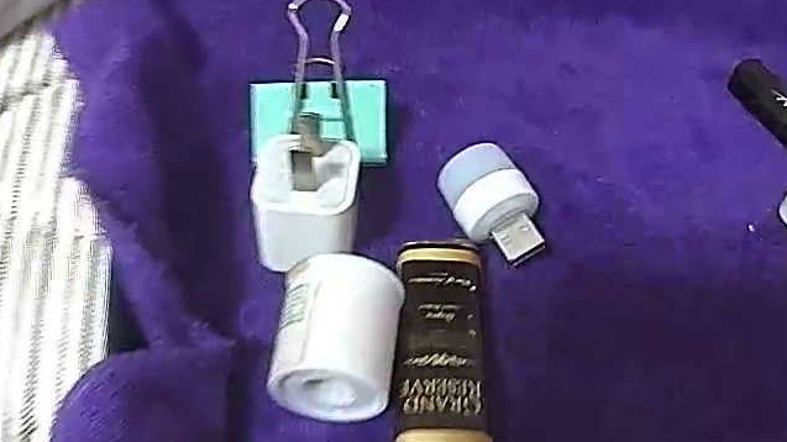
When a scanner sweeps this picture from top to bottom, does it reach the white cylinder at (332,338) earlier than the USB light? No.
Which side of the USB light, right or left in the image, would need padding to protect it from a sideways knock against the white charger? Left.
In image coordinates where x increases rightward, what sign, positive or negative, does the horizontal displacement from the USB light to the white cylinder at (332,338) have? Negative.
With y pointing up, when moving the mouse from the USB light to the white cylinder at (332,338), is the vertical offset negative or positive? Negative.
